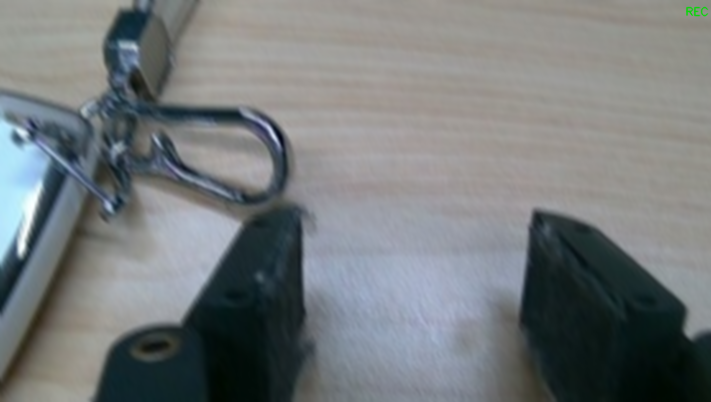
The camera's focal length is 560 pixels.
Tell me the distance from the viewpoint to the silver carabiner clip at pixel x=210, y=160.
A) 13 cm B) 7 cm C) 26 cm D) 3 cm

A) 13 cm

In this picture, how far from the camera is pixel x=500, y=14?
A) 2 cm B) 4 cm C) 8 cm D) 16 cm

D) 16 cm

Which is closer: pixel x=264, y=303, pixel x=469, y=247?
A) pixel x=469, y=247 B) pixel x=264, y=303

B) pixel x=264, y=303

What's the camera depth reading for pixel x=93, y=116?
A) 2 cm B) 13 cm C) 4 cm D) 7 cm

B) 13 cm

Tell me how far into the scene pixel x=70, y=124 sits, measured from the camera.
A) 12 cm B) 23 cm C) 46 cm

A) 12 cm

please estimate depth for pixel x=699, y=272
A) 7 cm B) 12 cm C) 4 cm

B) 12 cm

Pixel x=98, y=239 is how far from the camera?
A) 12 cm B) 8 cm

A) 12 cm

